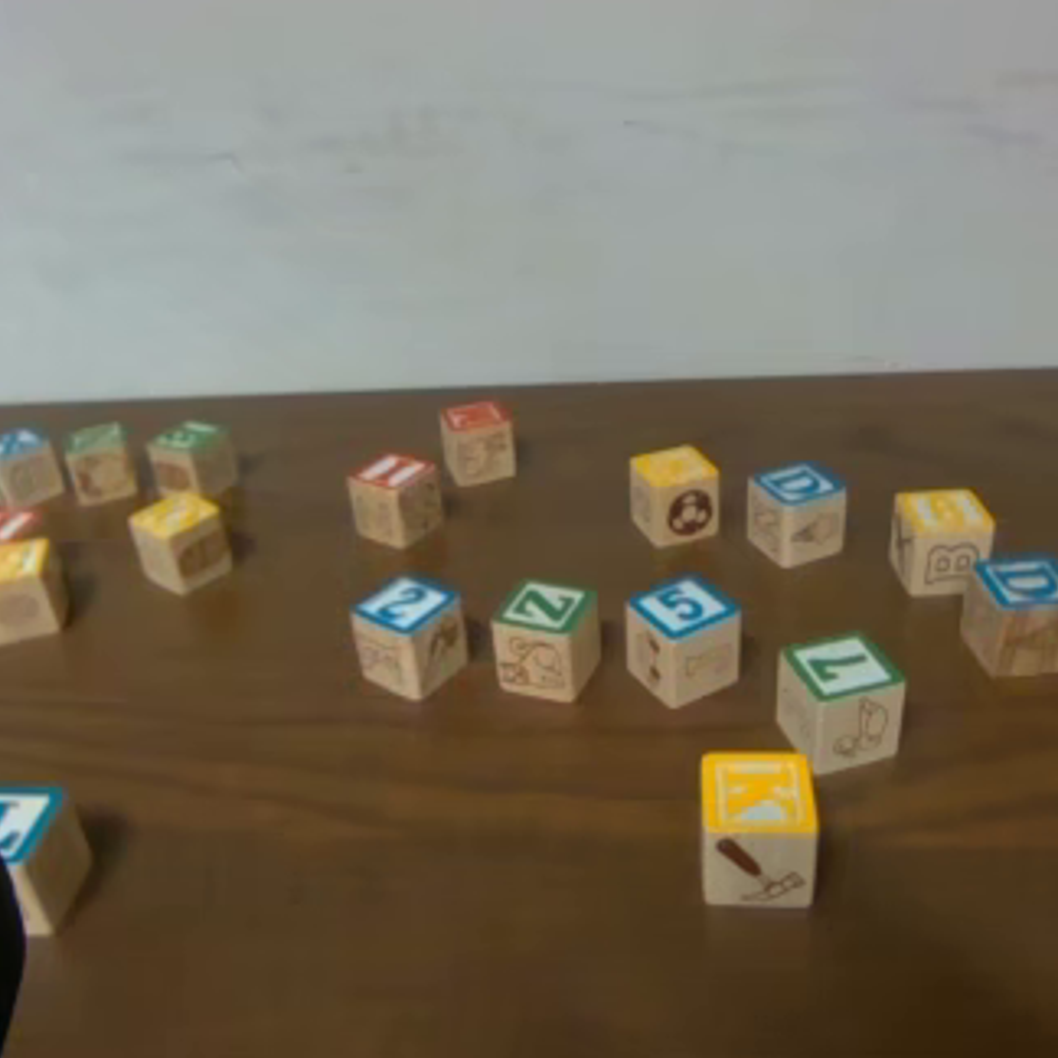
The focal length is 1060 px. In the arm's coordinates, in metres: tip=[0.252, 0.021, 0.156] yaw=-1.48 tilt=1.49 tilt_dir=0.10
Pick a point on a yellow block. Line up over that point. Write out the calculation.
Yellow block: pixel (759, 782)
Going straight down, the gripper lands: below the image
Offset right in the image ≈ 0.047 m
Offset up in the image ≈ 0.157 m
Image right, in the arm's axes = (cos(yaw), sin(yaw)) = (cos(-1.48), sin(-1.48)) = (0.091, -0.996)
Image up, in the arm's axes = (-sin(yaw), cos(yaw)) = (0.996, 0.091)
Move = offset right * image right + offset up * image up = 0.047 * (0.091, -0.996) + 0.157 * (0.996, 0.091) = (0.161, -0.033) m
Target = tip + move = (0.252, 0.021) + (0.161, -0.033) = (0.413, -0.012) m
Distance to move = sqrt(0.161^2 + (-0.033)^2) = 0.164 m
Lined up before moving (within 0.02 m)? 0.164 >= 0.02, so no
